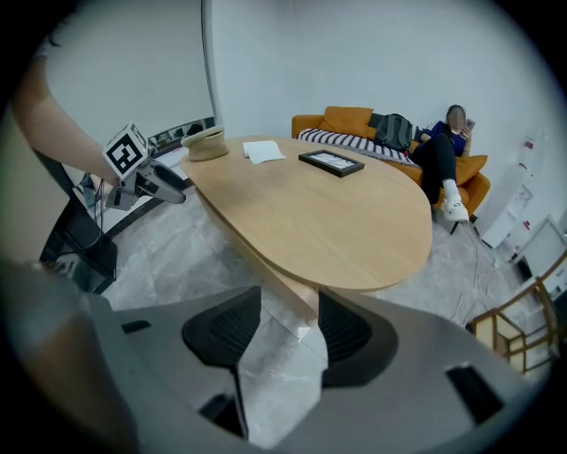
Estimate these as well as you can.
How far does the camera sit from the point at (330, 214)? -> 197 mm.
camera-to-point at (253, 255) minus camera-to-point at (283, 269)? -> 26 mm.
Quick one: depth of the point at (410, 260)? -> 133 mm.
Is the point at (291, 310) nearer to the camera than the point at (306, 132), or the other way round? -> The point at (291, 310).
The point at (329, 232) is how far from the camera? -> 172 mm.
